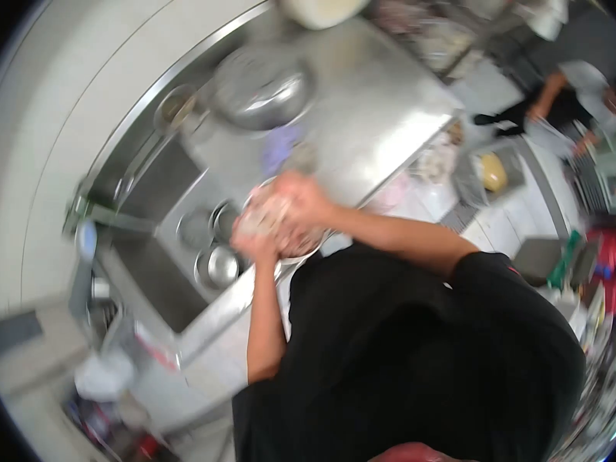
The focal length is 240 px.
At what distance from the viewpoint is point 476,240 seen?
4.979 feet

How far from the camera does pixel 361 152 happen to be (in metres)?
0.680

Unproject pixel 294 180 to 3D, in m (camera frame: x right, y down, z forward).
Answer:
(-0.024, -0.087, 0.402)

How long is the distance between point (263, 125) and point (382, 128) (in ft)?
1.318

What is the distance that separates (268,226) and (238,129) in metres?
0.409

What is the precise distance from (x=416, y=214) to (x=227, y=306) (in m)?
1.343

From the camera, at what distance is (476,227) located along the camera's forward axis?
1471mm

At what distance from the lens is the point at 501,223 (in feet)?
4.676

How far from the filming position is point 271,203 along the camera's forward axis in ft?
1.294

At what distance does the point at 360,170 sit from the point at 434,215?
3.656 ft

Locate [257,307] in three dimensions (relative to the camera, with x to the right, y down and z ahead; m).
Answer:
(-0.104, 0.154, 0.455)

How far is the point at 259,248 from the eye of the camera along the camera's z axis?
44.7cm

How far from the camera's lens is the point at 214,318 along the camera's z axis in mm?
684

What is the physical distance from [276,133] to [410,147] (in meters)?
0.521

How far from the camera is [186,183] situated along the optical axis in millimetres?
1033

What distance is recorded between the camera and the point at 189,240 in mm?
944

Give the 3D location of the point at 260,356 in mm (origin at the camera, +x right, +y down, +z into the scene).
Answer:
(-99, 250, 419)

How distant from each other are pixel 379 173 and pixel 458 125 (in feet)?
3.808
